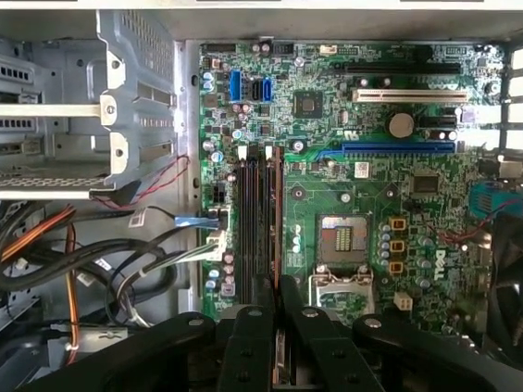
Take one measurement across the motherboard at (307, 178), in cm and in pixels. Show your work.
Real size ≈ 22.7 cm
Edges: (201, 172), (475, 189)
Size in pixels = √((475 - 201)² + (189 - 172)²) = 275 px
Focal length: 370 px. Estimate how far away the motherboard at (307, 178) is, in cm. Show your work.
Depth = focal length · real size / size in pixels = 370 · 22.7 / 275 = 30.5 cm
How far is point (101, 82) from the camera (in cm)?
30.4
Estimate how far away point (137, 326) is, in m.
0.28
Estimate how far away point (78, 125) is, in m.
0.31
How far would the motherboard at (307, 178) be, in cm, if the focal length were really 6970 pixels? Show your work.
Depth = focal length · real size / size in pixels = 6970 · 22.7 / 275 = 575.3 cm
